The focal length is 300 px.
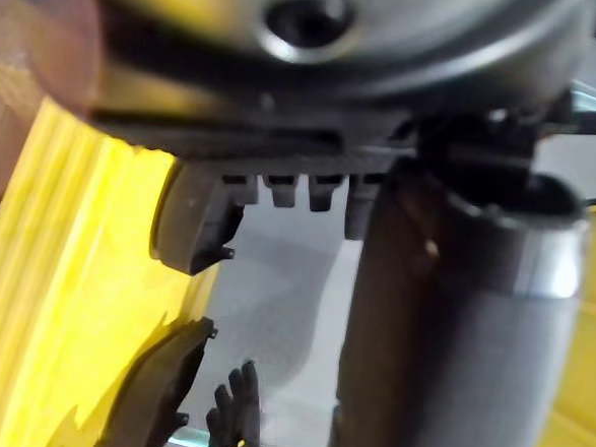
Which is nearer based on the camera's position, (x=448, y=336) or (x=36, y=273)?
(x=448, y=336)

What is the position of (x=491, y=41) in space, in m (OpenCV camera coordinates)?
(0.027, -0.025, 0.042)

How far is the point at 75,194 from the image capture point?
0.547 feet

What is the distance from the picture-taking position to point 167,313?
388 mm

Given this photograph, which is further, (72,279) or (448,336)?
(72,279)

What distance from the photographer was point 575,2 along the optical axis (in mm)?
39

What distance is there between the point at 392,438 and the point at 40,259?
19.1 centimetres

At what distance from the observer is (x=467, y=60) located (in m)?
0.04

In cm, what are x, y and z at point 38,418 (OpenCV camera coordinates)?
(-15.3, 11.4, 17.6)

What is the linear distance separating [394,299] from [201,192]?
0.765ft

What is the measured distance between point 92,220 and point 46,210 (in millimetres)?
21

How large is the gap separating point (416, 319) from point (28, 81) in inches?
8.94

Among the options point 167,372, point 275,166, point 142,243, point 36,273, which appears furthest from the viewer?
point 167,372

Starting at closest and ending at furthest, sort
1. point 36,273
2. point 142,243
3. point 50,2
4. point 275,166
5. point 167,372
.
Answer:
point 50,2 → point 275,166 → point 36,273 → point 142,243 → point 167,372

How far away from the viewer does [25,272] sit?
0.539 ft

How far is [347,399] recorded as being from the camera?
70 millimetres

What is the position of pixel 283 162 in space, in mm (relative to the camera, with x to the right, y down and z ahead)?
(-3, -14, 70)

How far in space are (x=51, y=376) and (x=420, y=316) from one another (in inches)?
8.71

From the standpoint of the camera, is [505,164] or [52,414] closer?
[505,164]

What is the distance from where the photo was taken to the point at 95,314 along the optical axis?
0.21 m

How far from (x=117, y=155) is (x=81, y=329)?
0.12 meters

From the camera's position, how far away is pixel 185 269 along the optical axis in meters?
0.28

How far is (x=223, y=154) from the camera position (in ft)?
0.21
